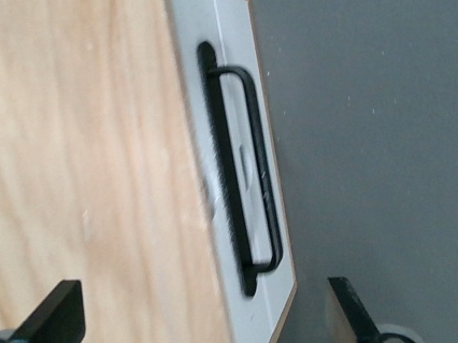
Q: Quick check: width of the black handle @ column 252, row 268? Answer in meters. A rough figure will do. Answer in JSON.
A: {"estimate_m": 0.04}
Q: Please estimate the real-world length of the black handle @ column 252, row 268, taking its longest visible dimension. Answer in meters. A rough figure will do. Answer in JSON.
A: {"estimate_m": 0.16}
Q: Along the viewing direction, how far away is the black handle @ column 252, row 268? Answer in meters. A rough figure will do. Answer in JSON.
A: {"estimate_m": 0.33}
